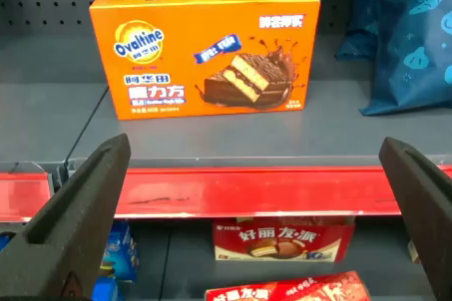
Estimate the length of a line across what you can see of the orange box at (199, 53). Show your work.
True size ≈ 17.7 cm
Opposite edges: (101, 56), (311, 51)
Apparent size = √((311 − 101)² + (56 − 51)²) = 210 px
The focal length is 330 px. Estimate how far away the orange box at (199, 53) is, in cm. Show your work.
Depth = focal length × true size / apparent size = 330 × 17.7 / 210 = 27.8 cm
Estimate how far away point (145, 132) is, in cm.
29.0
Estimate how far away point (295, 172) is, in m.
0.26
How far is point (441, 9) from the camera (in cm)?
27.0
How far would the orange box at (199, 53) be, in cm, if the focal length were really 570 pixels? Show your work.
Depth = focal length × true size / apparent size = 570 × 17.7 / 210 = 48.0 cm
